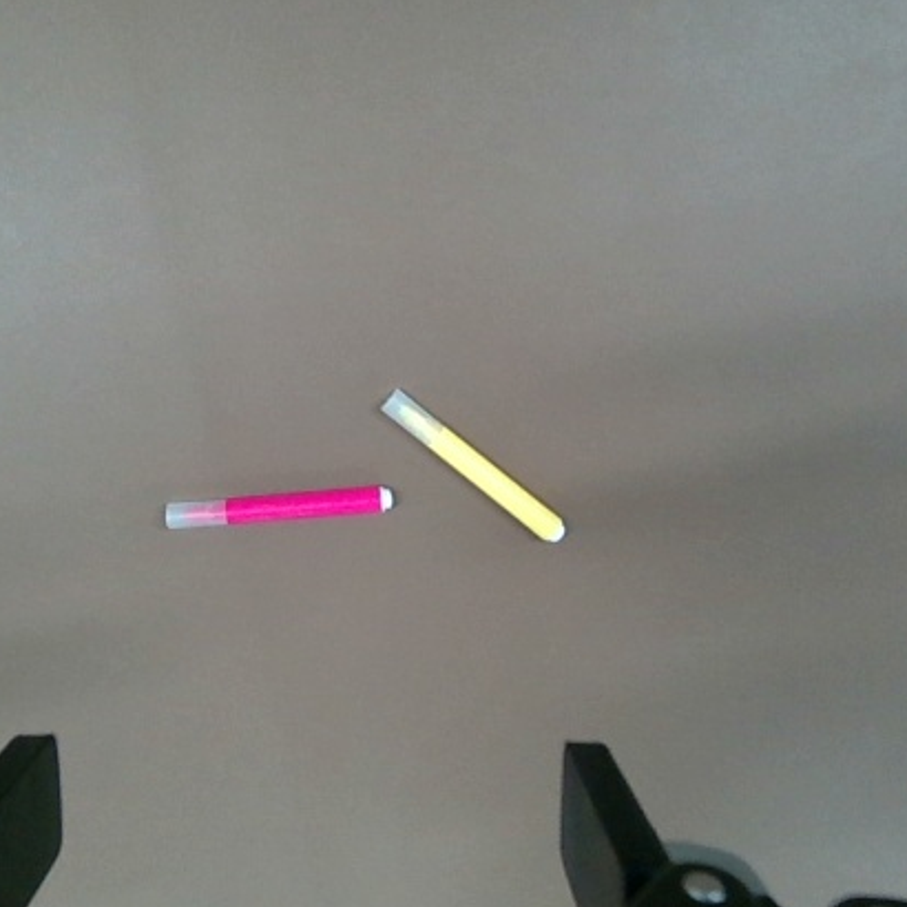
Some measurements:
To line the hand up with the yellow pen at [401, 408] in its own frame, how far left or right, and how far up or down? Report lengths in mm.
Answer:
29 to the right, then 45 up
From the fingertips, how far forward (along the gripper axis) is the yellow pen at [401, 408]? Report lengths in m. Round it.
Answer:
0.34
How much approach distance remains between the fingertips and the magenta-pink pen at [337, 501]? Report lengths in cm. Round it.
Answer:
35
